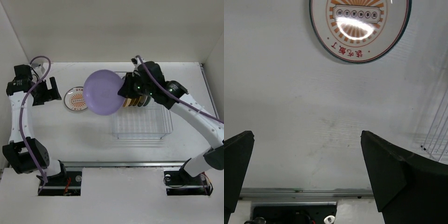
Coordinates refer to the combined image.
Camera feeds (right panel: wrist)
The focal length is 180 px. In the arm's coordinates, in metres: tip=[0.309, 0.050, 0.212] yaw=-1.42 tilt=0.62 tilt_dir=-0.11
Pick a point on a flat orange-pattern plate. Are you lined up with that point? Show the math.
Flat orange-pattern plate: at (359, 28)
Where the gripper would land if lowered straight down: (290, 92)
Error right in the image ≈ 0.125 m
Error up in the image ≈ 0.110 m
Image right, in the arm's axes = (cos(yaw), sin(yaw)) = (cos(-1.42), sin(-1.42)) = (0.150, -0.989)
Image up, in the arm's axes = (-sin(yaw), cos(yaw)) = (0.989, 0.150)
Move = error right × image right + error up × image up = 0.125 × (0.150, -0.989) + 0.110 × (0.989, 0.150) = (0.128, -0.107) m
Goal = tip + move = (0.309, 0.050) + (0.128, -0.107) = (0.437, -0.057) m
Distance to move = √(0.128² + (-0.107)²) = 0.167 m
Lined up (within 0.02 m)? 0.167 ≥ 0.02, so no
